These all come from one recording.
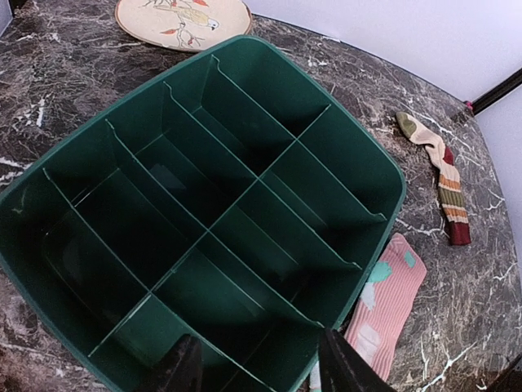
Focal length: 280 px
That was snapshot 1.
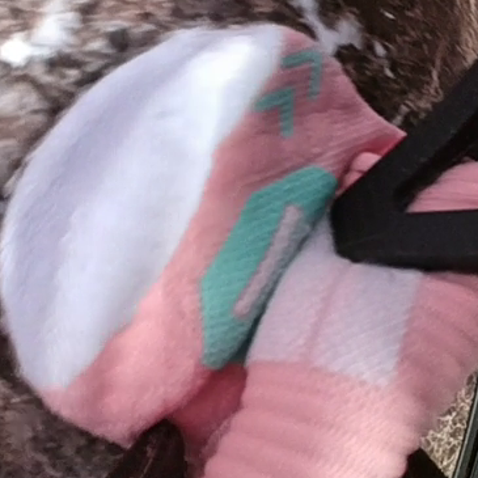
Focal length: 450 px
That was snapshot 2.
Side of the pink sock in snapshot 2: right.
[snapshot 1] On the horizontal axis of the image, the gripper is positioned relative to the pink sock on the left.
